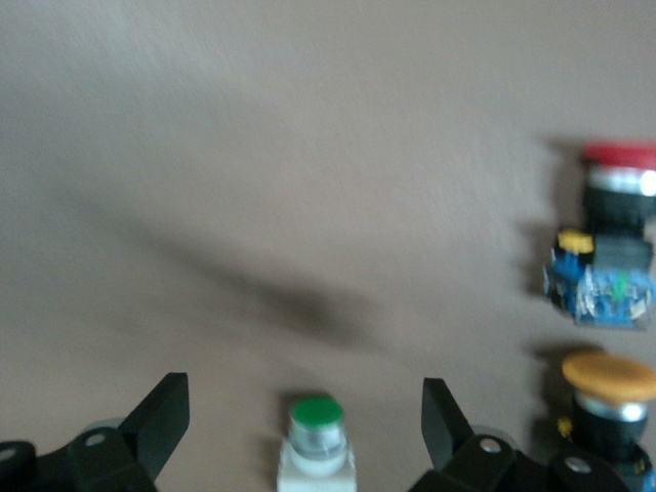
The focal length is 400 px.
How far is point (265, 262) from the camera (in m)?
0.19
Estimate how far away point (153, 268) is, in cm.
18.9
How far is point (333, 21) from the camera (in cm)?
16.9
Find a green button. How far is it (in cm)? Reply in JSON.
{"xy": [313, 410], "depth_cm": 19.6}
